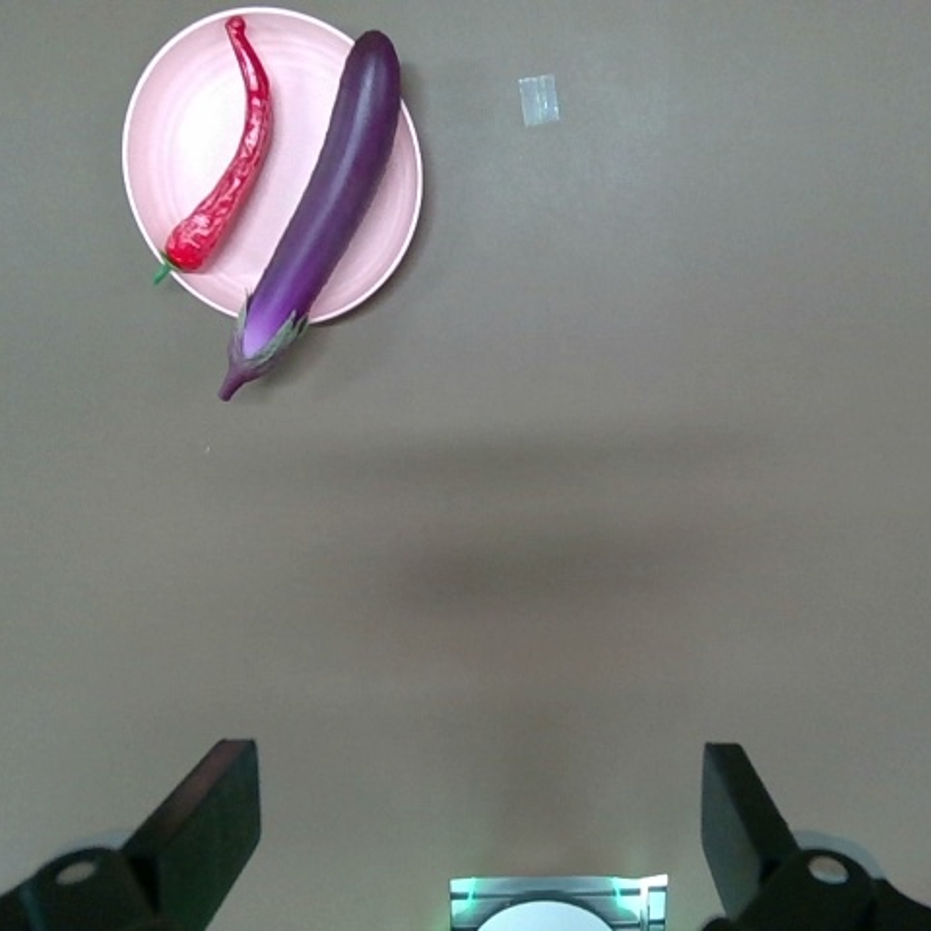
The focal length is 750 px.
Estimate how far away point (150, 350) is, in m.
0.546
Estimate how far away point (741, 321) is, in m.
0.540
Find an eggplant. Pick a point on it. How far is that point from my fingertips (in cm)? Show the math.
Where the fingertips would meet: pixel (484, 758), depth ≈ 16.4 cm
Eggplant: pixel (324, 192), depth ≈ 46.5 cm
Forward = object depth - fingertip depth = 46.5 - 16.4 = 30.1 cm
Right of the fingertips ≈ -11.8 cm
Down from the fingertips ≈ -23.7 cm
Distance = sqrt(forward^2 + right^2 + down^2) = sqrt(30.1^2 + (-11.8)^2 + (-23.7)^2) = 40.1 cm
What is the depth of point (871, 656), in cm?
60.8
